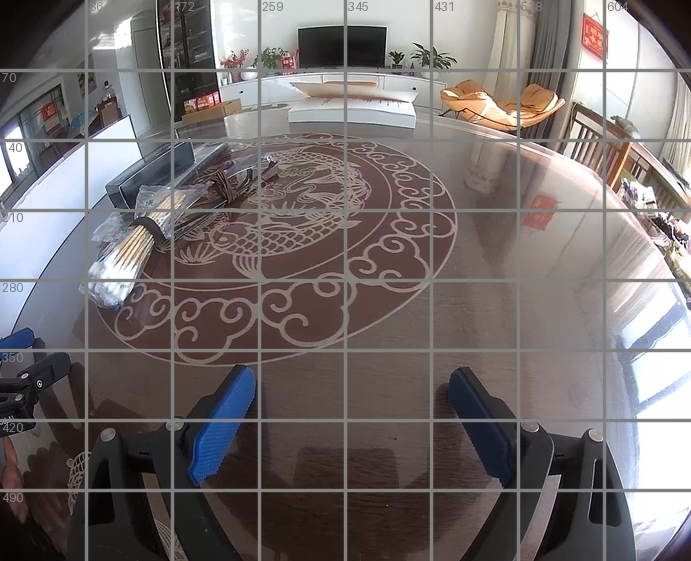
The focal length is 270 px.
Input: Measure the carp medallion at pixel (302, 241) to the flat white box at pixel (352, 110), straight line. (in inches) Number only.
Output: 11.6
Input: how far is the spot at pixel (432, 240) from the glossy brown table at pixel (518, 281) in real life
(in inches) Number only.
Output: 2.7
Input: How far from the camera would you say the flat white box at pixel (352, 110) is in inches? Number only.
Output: 13.1
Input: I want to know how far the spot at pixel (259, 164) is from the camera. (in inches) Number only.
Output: 10.0
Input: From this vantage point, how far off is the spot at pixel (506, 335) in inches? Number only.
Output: 5.1
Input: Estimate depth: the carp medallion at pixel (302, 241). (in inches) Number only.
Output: 6.8
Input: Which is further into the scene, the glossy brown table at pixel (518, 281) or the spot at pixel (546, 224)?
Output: spot at pixel (546, 224)
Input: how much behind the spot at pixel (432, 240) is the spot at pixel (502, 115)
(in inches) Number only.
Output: 42.1
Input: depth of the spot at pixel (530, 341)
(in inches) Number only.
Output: 5.0
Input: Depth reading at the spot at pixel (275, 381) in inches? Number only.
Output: 4.5
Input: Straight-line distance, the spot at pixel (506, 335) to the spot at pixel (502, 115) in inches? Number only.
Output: 74.2
